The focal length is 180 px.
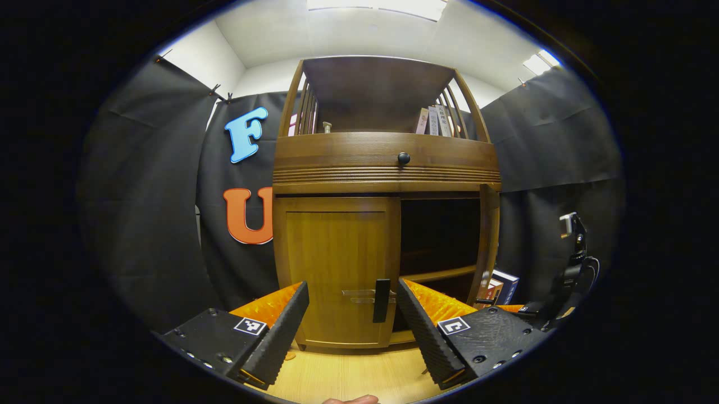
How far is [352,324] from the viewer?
0.364m

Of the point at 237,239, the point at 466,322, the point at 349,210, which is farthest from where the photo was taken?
the point at 237,239

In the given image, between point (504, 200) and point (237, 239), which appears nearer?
point (237, 239)

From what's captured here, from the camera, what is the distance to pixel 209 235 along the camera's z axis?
2.051 ft

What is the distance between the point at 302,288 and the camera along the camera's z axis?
0.130m

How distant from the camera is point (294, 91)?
41.2cm

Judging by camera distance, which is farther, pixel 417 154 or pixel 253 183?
pixel 253 183

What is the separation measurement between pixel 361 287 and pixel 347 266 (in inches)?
2.68

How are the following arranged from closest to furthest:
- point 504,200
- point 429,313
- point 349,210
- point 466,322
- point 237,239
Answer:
point 466,322 → point 429,313 → point 349,210 → point 237,239 → point 504,200

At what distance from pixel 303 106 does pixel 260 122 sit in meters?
0.404

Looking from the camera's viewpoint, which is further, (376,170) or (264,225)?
(264,225)

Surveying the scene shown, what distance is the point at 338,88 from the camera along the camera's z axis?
0.614 metres

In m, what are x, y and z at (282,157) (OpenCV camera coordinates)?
(-0.160, -0.109, 0.345)

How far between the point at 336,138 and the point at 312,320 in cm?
50.1

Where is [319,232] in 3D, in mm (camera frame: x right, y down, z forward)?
(-77, 66, 344)

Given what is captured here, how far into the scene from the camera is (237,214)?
2.253ft

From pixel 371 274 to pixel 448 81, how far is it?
2.744 ft

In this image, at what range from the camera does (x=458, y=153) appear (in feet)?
1.161

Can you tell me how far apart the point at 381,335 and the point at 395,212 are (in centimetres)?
40.9

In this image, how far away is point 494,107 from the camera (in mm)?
818

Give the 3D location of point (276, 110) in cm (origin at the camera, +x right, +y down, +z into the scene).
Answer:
(-44.5, -56.7, 78.2)

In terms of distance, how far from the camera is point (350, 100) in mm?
695

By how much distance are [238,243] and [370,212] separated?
2.278 ft
